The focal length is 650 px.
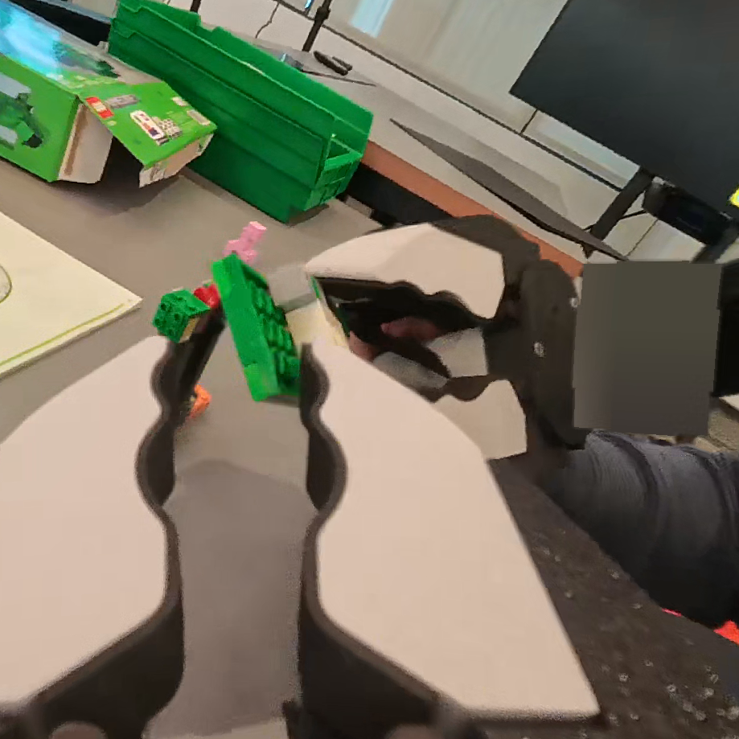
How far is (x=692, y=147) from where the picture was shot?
2.81 metres

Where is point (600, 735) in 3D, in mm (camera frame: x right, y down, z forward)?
(20, 35, 66)

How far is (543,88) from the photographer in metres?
2.81

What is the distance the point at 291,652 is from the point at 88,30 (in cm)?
111.3

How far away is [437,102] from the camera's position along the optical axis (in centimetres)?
420.3

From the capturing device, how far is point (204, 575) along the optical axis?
27.3 centimetres

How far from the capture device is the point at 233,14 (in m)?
4.17

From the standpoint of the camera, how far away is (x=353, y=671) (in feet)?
0.23

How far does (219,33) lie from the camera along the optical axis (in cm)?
86.4

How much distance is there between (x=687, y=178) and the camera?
284.8cm

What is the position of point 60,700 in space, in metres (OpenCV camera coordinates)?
(-0.031, 0.033, 0.057)

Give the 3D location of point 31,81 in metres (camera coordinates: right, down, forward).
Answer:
(-0.267, -0.223, 0.468)

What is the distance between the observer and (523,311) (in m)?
0.26
